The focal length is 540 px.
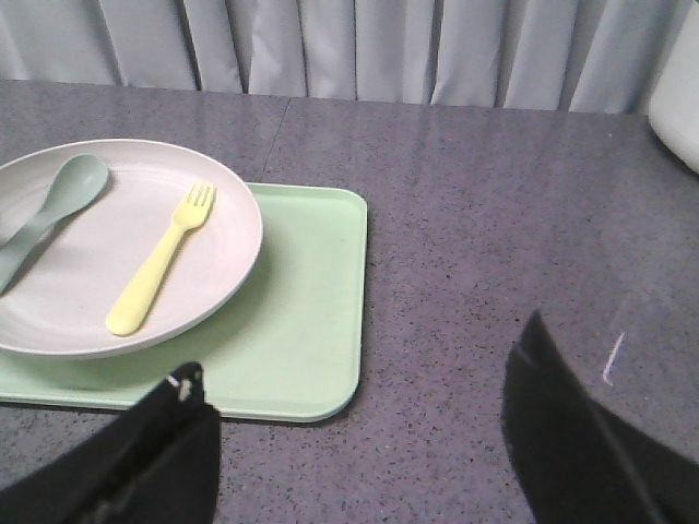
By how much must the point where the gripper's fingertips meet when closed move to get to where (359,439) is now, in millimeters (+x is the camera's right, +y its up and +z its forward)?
(5, -83, 209)

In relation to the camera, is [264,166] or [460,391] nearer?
[460,391]

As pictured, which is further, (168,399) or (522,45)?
(522,45)

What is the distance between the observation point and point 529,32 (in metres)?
0.647

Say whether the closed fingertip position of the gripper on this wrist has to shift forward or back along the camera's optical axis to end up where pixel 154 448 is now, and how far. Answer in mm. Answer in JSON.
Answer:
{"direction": "back", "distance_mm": 31}

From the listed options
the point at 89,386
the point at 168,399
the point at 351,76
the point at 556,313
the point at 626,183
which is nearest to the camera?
the point at 168,399

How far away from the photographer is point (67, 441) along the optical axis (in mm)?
320

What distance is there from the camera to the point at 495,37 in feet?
2.150

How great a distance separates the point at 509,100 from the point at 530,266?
32.8 centimetres

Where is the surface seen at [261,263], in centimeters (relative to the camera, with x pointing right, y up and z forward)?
(-7.1, -1.2, 44.8)

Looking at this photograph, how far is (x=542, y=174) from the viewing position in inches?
22.92

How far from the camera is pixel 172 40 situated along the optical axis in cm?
70.8

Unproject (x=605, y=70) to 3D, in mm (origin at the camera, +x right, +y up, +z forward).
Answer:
(321, 221, 670)

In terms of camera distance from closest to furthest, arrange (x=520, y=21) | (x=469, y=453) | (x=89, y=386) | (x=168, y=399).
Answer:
(x=168, y=399), (x=469, y=453), (x=89, y=386), (x=520, y=21)

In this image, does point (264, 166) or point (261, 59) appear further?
point (261, 59)

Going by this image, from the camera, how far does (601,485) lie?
0.074m

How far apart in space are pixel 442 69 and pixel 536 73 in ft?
0.385

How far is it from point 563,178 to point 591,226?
0.086 metres

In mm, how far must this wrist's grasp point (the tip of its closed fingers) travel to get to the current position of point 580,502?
48

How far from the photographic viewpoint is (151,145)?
511 mm

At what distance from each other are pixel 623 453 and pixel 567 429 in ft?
0.036

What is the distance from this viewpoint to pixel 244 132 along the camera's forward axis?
0.635 meters

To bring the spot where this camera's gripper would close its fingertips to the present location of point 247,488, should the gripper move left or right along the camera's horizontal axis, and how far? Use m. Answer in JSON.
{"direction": "left", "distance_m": 0.058}

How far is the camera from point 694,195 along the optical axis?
55.5 cm

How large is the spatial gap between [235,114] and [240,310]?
0.349 metres

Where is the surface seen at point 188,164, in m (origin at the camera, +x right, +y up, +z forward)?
(-0.148, 0.080, 0.508)

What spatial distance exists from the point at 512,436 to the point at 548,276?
36.6 cm
